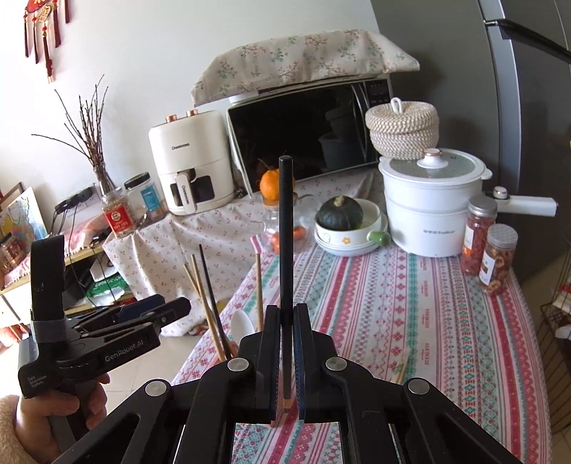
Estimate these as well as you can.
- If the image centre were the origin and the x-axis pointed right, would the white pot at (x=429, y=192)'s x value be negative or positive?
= positive
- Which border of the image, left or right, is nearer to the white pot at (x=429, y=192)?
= right
